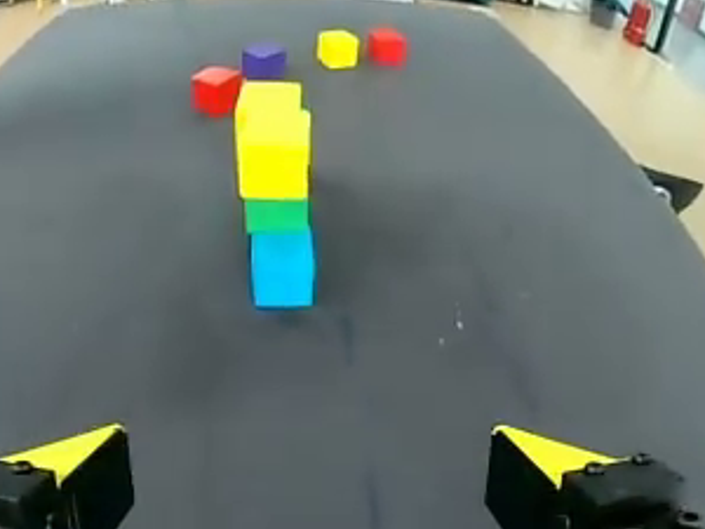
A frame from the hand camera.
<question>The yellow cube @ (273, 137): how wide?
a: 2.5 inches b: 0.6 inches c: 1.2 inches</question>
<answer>c: 1.2 inches</answer>
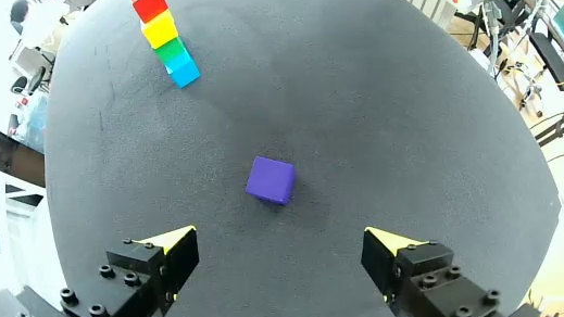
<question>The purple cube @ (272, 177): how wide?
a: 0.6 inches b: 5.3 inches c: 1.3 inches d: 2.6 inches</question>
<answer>c: 1.3 inches</answer>
